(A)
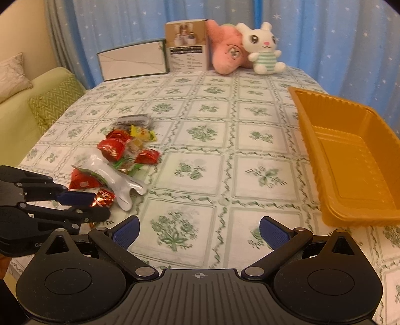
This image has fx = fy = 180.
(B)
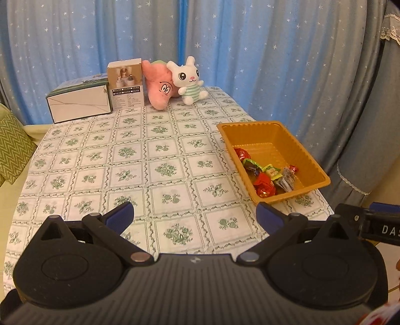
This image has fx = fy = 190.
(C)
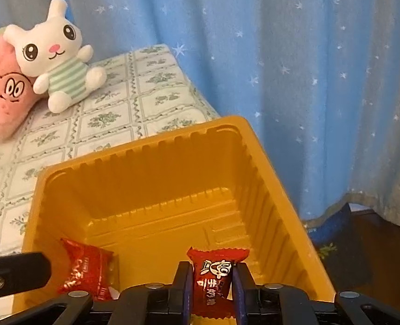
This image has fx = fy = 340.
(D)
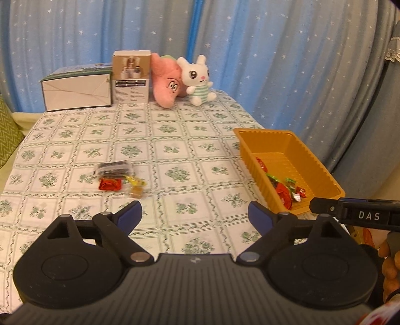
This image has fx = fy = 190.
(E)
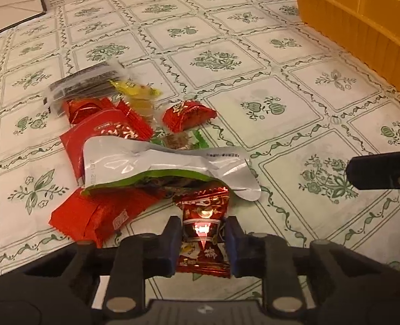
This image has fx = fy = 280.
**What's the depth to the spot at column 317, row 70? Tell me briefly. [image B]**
About 85.3 centimetres.

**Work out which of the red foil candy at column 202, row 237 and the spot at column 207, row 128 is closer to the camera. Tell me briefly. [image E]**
Looks like the red foil candy at column 202, row 237.

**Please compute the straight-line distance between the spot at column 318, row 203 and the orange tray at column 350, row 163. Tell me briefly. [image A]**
Around 12.6 centimetres, point to point.

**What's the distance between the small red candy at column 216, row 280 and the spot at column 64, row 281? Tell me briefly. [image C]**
Best guess: 18.6 centimetres.

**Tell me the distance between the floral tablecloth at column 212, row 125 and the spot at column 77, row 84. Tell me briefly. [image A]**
129.3 centimetres or so.

